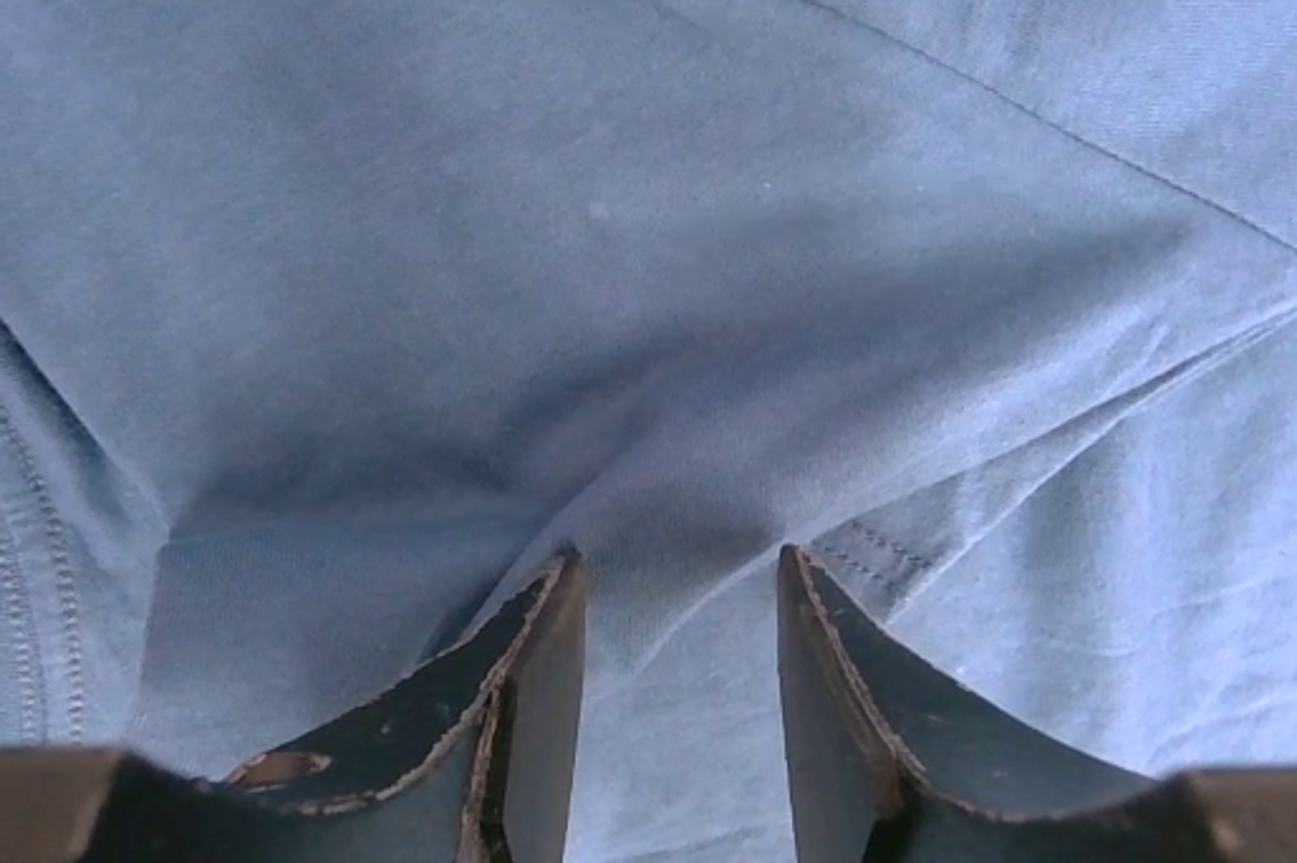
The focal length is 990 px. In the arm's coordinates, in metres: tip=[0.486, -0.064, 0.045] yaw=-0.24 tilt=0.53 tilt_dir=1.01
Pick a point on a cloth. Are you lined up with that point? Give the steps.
Cloth: pixel (379, 220)
Where the gripper would land: (666, 547)
Offset right in the picture ≈ -0.040 m
Offset up in the picture ≈ 0.051 m
Picture right, in the arm's axes = (cos(yaw), sin(yaw)) = (cos(-0.24), sin(-0.24)) = (0.971, -0.238)
Picture up, in the arm's axes = (-sin(yaw), cos(yaw)) = (0.238, 0.971)
Move = offset right × picture right + offset up × picture up = -0.040 × (0.971, -0.238) + 0.051 × (0.238, 0.971) = (-0.027, 0.059) m
Goal = tip + move = (0.486, -0.064) + (-0.027, 0.059) = (0.459, -0.005) m
Length of the move = √((-0.027)² + 0.059²) = 0.065 m
Lined up (within 0.02 m)? 0.065 ≥ 0.02, so no
